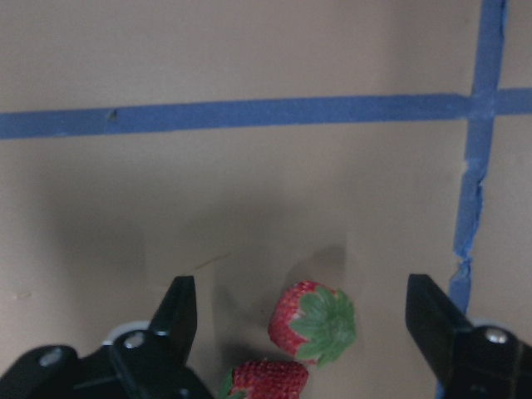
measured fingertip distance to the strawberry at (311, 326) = 2 centimetres.
